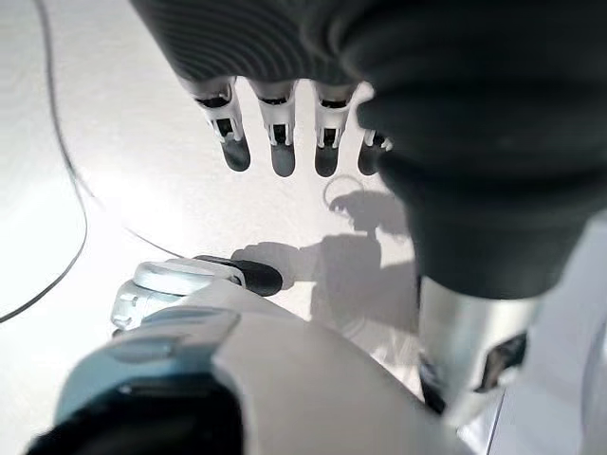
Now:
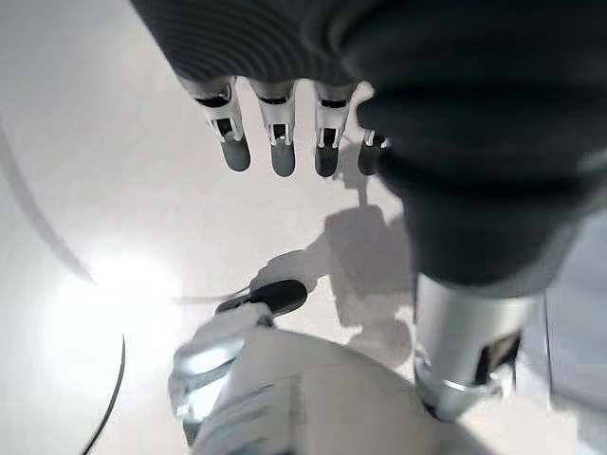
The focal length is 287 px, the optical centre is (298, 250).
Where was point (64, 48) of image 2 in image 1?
out of view
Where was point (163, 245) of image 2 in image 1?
[165, 188]
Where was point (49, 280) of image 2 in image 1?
[45, 179]
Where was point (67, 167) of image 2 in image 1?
[105, 84]
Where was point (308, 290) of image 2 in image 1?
[287, 284]
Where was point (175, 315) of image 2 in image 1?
[150, 258]
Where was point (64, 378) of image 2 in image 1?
[20, 277]
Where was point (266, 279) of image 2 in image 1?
[250, 256]
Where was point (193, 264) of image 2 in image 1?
[186, 217]
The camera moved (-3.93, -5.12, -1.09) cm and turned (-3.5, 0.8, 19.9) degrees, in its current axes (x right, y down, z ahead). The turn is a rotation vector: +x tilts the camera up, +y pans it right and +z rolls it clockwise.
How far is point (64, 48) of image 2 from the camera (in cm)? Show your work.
Match in image 1: out of view, so can't triangulate
Depth ≈ 59.1 cm
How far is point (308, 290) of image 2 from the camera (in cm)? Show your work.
Match in image 1: (287, 284)
Lens distortion: small
Without the rotation = (287, 284) rotated by (3.5, -0.8, -19.9) degrees = (292, 269)
Disparity in y = 269 - 290 = -21 px
Pixels from centre = 269 - 250 = 19 px
Depth = (focal length * move down - pixels from centre * move ahead) / disparity = (287 * (-5.12) - 19 * (-1.09)) / (-21) = (-1469.44 - (-20.71)) / (-21) = -1448.73 / (-21) = 69.0 cm
